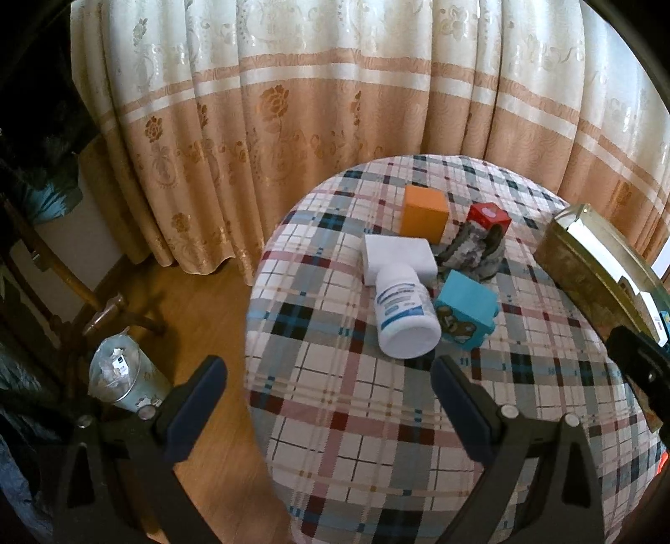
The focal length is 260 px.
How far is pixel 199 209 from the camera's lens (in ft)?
2.482

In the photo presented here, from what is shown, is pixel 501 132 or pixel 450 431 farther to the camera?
pixel 501 132

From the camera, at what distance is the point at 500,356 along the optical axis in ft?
0.477

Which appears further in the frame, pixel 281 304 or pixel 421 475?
pixel 281 304

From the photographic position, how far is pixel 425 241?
0.192 meters

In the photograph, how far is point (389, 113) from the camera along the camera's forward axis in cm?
43.0

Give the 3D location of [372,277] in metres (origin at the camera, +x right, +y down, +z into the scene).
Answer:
(0.031, -0.006, 0.176)

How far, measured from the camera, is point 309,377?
0.133m

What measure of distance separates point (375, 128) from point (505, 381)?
1.781ft

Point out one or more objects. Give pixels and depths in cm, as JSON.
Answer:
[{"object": "white pill bottle", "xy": [404, 316], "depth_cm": 12.7}, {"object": "red cube", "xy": [488, 216], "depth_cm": 20.5}, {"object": "orange cube", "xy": [423, 212], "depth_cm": 20.1}, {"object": "teal block", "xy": [467, 314], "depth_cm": 13.4}, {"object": "grey crumpled cloth", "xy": [475, 251], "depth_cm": 17.1}, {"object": "metal bin", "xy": [119, 379], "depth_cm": 48.4}]

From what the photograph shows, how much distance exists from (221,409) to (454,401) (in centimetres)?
76.8

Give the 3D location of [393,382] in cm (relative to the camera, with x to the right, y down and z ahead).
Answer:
(3.7, 5.4, 13.3)

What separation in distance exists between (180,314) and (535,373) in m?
1.029

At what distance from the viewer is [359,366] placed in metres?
0.138

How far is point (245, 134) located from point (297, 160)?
0.154m

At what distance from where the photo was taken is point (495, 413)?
2.48 inches

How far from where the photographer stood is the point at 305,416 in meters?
0.118

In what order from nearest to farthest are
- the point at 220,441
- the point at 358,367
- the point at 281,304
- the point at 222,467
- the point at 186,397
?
1. the point at 186,397
2. the point at 358,367
3. the point at 281,304
4. the point at 222,467
5. the point at 220,441
